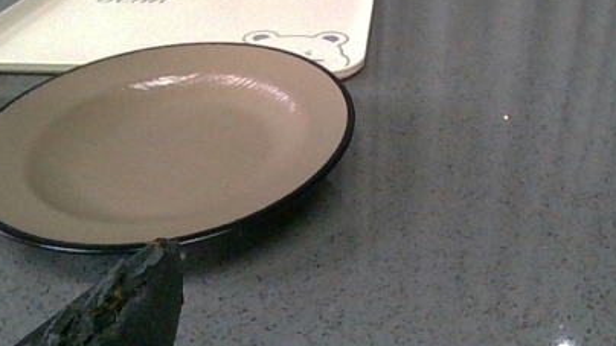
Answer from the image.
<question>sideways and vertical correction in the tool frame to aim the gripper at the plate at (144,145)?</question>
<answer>left: 154 millimetres; down: 141 millimetres</answer>
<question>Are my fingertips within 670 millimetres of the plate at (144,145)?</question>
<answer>yes</answer>
